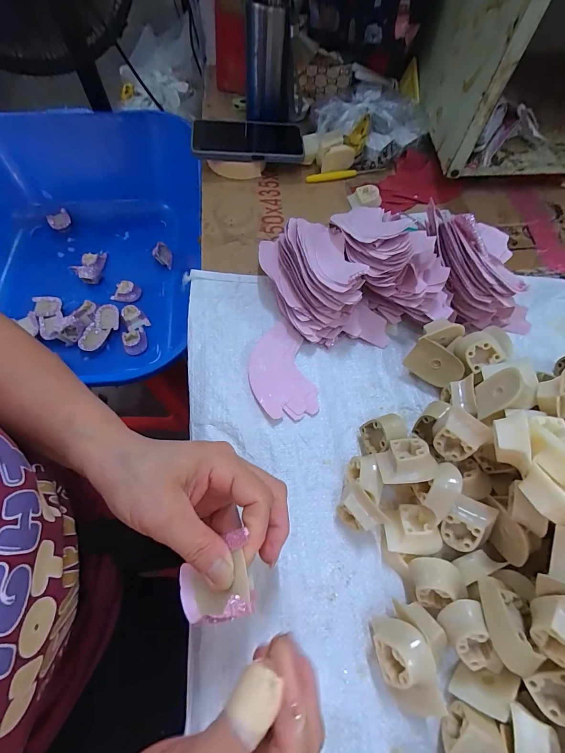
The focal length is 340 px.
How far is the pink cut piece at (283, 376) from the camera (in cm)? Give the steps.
Opposite edges: (270, 327), (297, 421)
Actual size ≈ 11.1 cm
Size in the image = sqrt((297 - 270)^2 + (421 - 327)^2) = 98 px
Distance = focal length * actual size / size in the image = 340 * 11.1 / 98 = 38.5 cm
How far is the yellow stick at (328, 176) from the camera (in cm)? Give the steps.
Opposite edges: (305, 180), (356, 173)
Actual size ≈ 8.0 cm
Size in the image = sqrt((356 - 305)^2 + (180 - 173)^2) = 51 px
Distance = focal length * actual size / size in the image = 340 * 8.0 / 51 = 53.3 cm
